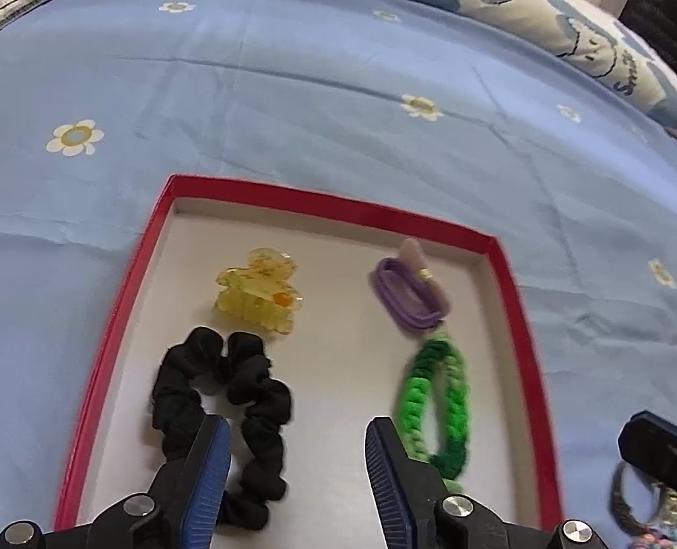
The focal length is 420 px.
Which is the far one, the spot at pixel x=546, y=13 or the spot at pixel x=346, y=330? Format: JSON
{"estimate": "spot at pixel x=546, y=13"}
how far away is the spot at pixel x=131, y=465 from the camera in this shot
Measure in cm. Format: JSON
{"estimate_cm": 14.5}
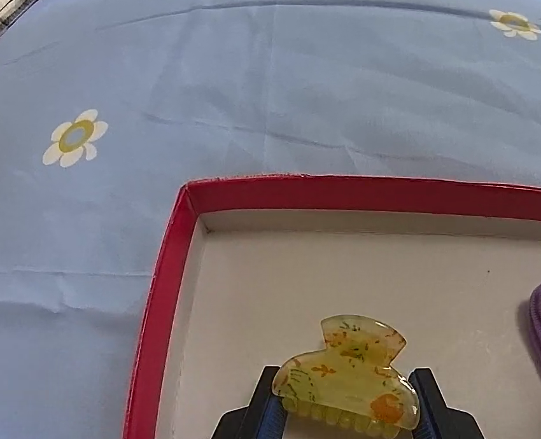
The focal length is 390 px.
Which is the far one, the spot at pixel x=385, y=109 or the spot at pixel x=482, y=31? Format: JSON
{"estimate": "spot at pixel x=482, y=31"}
how far away is the spot at pixel x=312, y=322 from the camera in this shot
Measure in cm. Format: JSON
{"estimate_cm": 13.3}
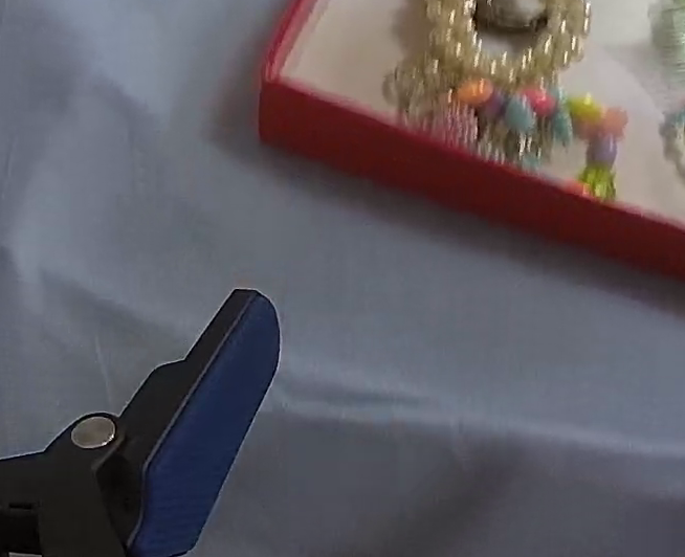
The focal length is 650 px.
how far away is the spot at pixel x=171, y=352 from the camera in this shot
Measure in cm. Format: JSON
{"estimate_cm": 15.0}
